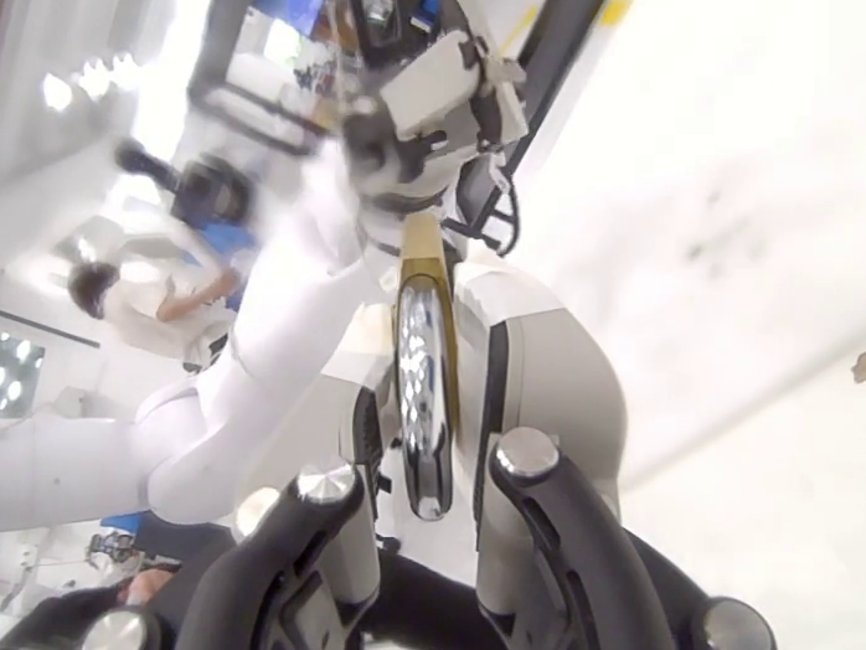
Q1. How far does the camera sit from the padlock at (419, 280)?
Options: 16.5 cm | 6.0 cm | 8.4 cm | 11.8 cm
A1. 11.8 cm

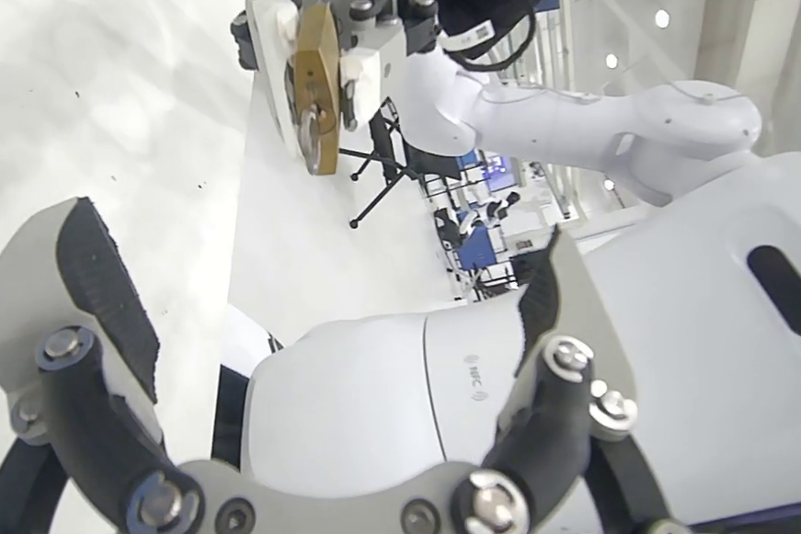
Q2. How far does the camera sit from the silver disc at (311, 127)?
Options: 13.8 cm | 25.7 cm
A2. 13.8 cm

